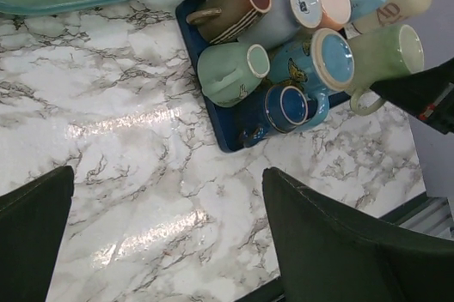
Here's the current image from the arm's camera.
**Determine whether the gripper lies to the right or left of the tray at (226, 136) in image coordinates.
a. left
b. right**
a

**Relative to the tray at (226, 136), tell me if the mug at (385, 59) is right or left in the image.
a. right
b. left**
a

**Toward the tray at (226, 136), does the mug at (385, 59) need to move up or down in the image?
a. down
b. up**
a

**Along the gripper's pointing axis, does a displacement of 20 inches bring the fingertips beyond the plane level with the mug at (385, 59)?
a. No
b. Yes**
b

